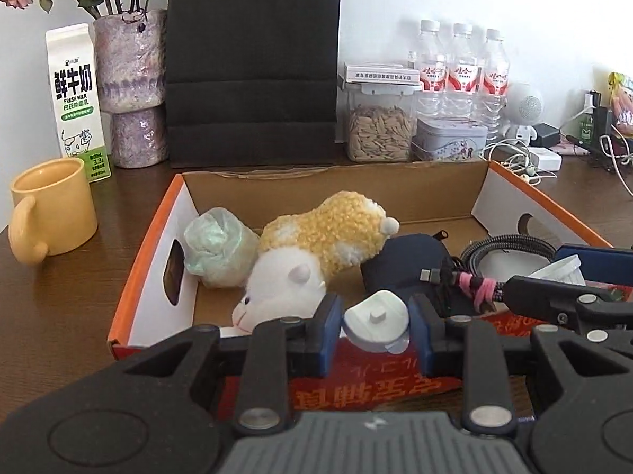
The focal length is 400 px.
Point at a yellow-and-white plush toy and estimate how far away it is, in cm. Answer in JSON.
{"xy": [303, 249], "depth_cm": 26.9}
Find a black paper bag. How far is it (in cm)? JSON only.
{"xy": [253, 18], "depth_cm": 48.7}
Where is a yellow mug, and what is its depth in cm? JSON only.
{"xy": [53, 218], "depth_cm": 29.7}
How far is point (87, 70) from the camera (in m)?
0.416
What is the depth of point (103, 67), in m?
0.445
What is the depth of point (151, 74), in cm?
48.4
